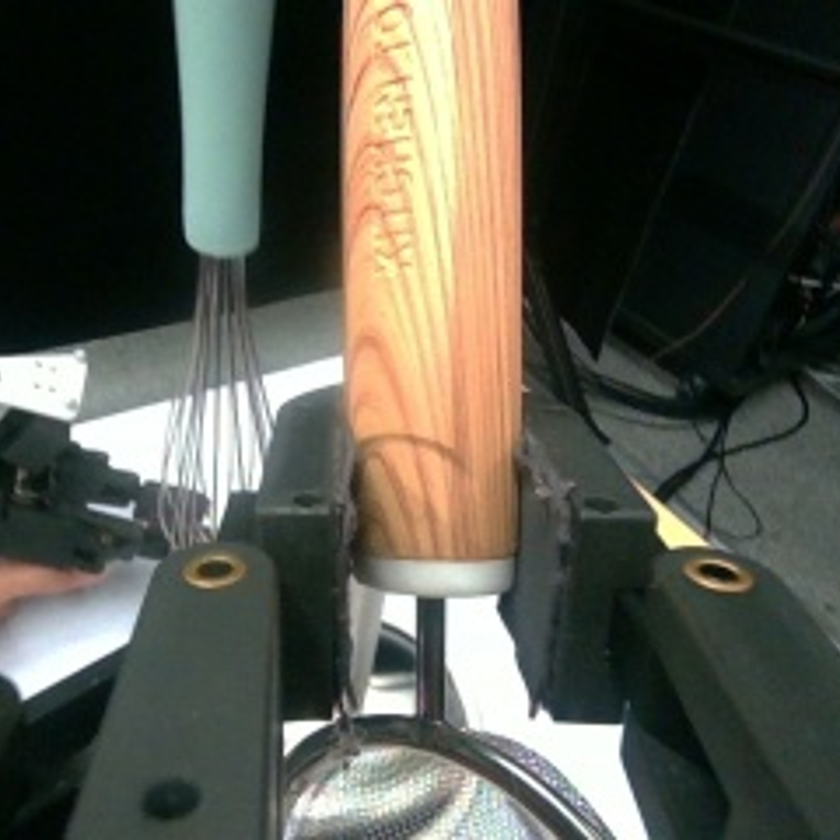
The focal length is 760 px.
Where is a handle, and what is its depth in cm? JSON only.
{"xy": [432, 71], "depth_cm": 9.1}
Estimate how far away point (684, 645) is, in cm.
6.4
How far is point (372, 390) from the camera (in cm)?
9.4
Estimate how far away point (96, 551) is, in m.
0.384
